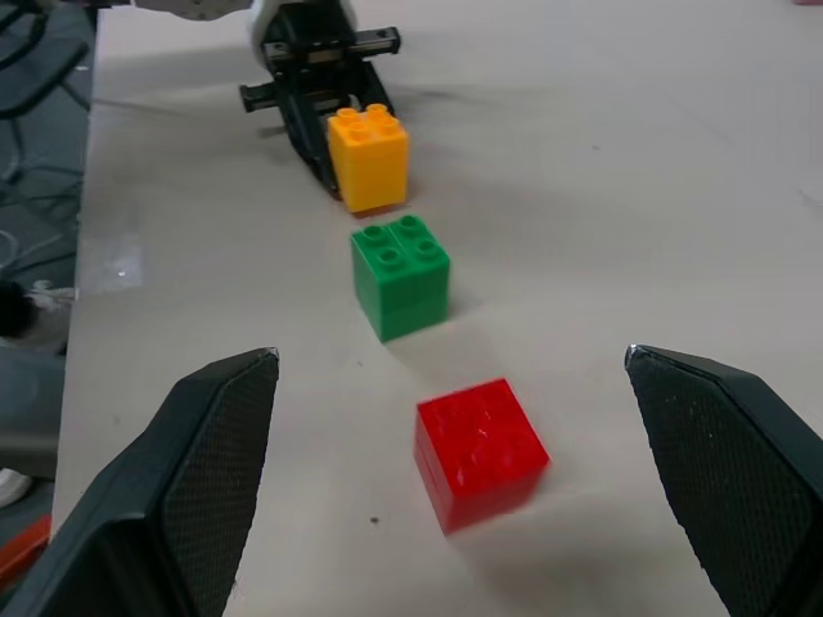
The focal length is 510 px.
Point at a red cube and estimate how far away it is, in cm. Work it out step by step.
Location: (479, 450)
Opposite edges: (455, 392), (502, 511)
Size in pixels = √((502 - 455)² + (511 - 392)²) = 128 px
Real size ≈ 3.9 cm
Distance from the camera = focal length × real size / size in pixels = 510 × 3.9 / 128 = 15.5 cm
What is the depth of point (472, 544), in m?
0.158
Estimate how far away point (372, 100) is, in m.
0.292
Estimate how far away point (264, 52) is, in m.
0.272
